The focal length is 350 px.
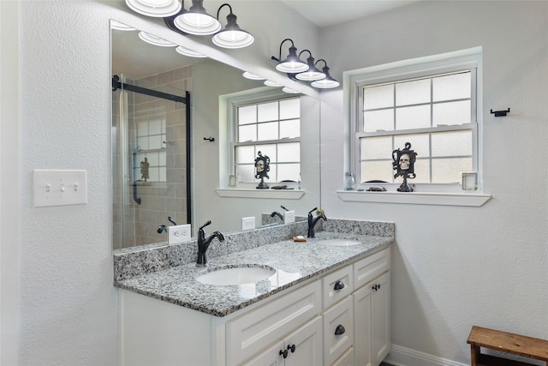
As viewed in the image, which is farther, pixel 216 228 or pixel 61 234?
pixel 216 228

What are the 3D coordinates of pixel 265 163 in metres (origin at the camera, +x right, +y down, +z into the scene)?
(-0.06, -0.13, 2.36)

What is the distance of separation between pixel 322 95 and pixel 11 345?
92.5 inches

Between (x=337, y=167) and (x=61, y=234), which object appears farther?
(x=337, y=167)

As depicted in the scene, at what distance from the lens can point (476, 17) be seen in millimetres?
2139

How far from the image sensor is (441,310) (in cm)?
228

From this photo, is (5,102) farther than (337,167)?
No

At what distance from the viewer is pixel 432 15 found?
2.29m

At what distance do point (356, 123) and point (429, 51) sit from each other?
2.28 ft

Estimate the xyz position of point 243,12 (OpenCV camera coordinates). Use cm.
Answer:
(-18, -100, 204)

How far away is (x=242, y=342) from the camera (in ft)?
3.87

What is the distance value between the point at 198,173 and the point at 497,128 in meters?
1.76

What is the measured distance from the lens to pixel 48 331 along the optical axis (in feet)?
3.84

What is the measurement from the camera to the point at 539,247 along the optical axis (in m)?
1.96

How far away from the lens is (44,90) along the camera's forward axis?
1170mm

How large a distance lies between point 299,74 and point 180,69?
3.09 ft

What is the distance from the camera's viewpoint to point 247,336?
120 cm

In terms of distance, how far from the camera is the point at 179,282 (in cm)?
135

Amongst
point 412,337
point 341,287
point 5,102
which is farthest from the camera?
point 412,337

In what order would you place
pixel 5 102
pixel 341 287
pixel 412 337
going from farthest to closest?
1. pixel 412 337
2. pixel 341 287
3. pixel 5 102

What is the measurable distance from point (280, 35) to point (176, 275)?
1.70 metres

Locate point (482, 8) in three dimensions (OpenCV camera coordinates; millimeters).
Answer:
(1270, -1064, 2117)

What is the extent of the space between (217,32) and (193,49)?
163 mm
